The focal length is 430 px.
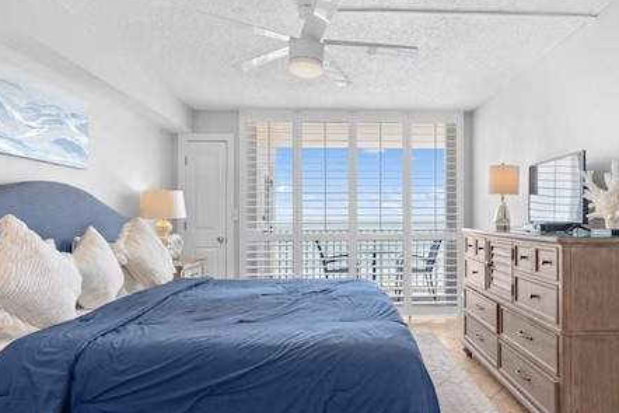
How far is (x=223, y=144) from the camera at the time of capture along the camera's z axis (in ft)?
18.0

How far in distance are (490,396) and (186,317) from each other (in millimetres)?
2145

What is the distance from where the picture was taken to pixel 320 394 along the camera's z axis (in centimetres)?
163

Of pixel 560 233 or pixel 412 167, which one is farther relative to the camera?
pixel 412 167

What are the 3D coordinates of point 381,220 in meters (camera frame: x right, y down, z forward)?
(0.90, 0.18, 5.22)

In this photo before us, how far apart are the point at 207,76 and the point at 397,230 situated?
270 cm

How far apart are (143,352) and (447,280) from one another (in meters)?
4.14

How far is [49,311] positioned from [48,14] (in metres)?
1.90

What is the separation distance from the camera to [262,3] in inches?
112

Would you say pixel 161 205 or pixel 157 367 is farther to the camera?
pixel 161 205

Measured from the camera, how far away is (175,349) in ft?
5.76

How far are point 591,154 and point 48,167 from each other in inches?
151

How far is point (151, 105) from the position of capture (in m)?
4.35

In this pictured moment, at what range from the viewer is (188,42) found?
3524 mm

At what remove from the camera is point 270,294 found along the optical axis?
9.33 ft

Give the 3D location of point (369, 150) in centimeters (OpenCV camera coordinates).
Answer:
(74, -67, 528)

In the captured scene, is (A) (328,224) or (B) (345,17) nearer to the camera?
(B) (345,17)

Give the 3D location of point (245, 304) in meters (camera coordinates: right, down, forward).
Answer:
(-0.37, 0.59, 2.58)

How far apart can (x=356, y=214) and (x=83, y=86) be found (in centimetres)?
302

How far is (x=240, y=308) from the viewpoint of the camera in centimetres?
248

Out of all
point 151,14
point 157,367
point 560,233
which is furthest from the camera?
point 151,14

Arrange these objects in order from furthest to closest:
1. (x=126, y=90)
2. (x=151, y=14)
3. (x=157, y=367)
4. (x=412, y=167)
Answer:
(x=412, y=167)
(x=126, y=90)
(x=151, y=14)
(x=157, y=367)

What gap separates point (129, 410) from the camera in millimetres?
1697
